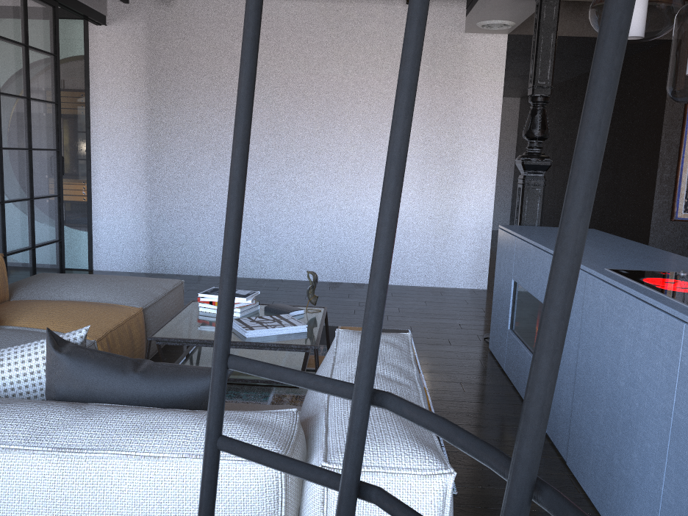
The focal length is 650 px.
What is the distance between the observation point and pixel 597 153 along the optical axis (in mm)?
270

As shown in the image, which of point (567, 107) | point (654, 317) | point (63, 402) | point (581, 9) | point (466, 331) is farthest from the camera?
point (567, 107)

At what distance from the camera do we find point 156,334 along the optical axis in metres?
2.91

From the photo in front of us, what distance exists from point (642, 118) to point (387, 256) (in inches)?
278

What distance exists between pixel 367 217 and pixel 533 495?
20.0 ft

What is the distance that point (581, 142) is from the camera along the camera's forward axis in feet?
0.89

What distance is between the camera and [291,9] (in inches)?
240

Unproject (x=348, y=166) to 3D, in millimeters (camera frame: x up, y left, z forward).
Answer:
(884, -45, 6309)

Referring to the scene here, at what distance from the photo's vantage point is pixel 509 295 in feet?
12.6

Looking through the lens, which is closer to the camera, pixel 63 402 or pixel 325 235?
pixel 63 402

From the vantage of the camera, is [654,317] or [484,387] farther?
[484,387]

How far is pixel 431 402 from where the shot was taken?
335cm

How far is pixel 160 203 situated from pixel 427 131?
106 inches

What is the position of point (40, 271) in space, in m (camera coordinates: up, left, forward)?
(-0.11, 2.41, 5.14)

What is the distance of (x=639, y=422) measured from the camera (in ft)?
6.73

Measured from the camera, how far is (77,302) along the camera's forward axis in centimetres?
345

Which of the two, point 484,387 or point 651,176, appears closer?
point 484,387

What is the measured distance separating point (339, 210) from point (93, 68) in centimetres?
272

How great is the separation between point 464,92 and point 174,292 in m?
3.45

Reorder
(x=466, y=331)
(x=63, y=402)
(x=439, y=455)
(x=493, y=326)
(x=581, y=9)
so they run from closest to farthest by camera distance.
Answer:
(x=439, y=455)
(x=63, y=402)
(x=493, y=326)
(x=466, y=331)
(x=581, y=9)

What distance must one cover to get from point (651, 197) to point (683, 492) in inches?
203

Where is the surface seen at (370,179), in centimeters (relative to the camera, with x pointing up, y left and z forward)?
(76, -26, 632)

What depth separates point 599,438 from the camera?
2.37 m
